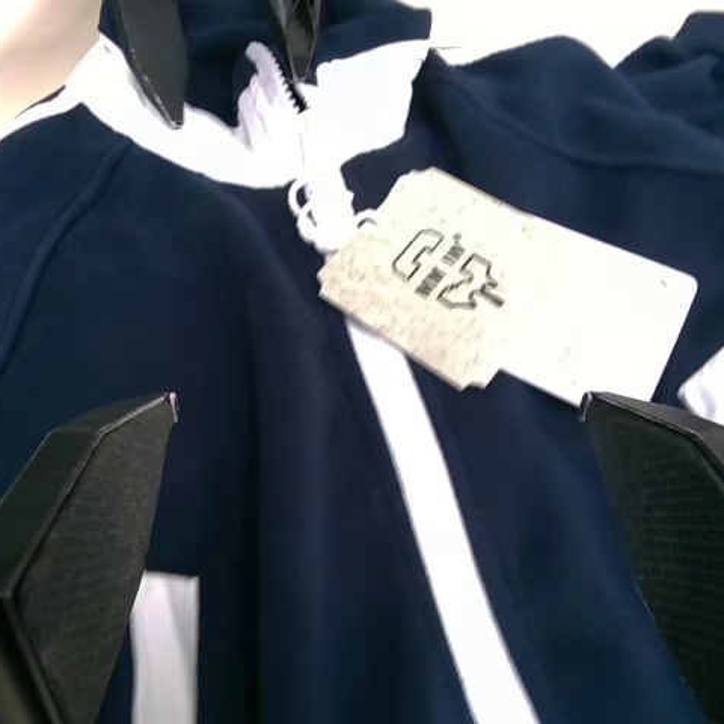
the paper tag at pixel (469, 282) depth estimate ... 19 centimetres
